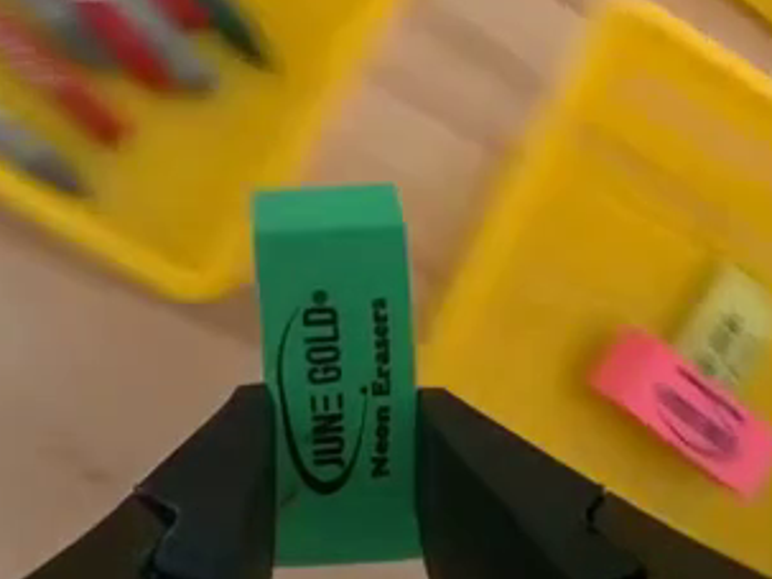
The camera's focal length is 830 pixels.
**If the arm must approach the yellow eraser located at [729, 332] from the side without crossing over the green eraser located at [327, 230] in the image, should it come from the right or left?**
right

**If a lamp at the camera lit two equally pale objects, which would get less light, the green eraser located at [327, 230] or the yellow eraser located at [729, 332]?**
the yellow eraser

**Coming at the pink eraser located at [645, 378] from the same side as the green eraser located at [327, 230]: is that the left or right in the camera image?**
left

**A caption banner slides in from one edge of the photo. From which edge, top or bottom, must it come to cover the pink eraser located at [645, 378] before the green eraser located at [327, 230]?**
bottom

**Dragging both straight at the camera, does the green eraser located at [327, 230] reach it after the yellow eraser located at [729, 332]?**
no

